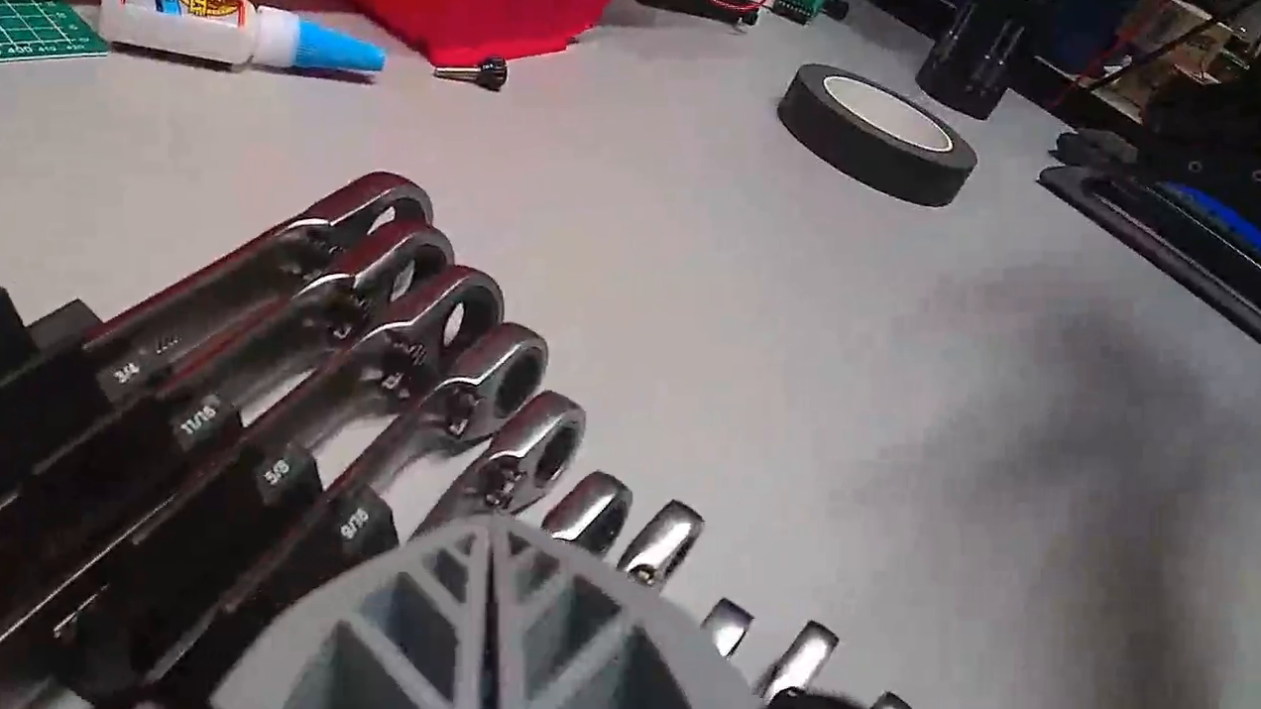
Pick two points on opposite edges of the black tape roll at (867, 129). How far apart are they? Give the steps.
Real size ≈ 10.5 cm
Edges: (789, 88), (964, 182)
Size in the image = √((964 - 789)² + (182 - 88)²) = 199 px
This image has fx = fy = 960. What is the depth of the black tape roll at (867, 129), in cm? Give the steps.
Distance from the camera = focal length · real size / size in the image = 960 · 10.5 / 199 = 50.7 cm
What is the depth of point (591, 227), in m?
0.36
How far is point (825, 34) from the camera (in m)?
0.75
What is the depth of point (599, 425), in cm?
26.4
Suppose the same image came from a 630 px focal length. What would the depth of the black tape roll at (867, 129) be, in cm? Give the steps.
Distance from the camera = focal length · real size / size in the image = 630 · 10.5 / 199 = 33.2 cm
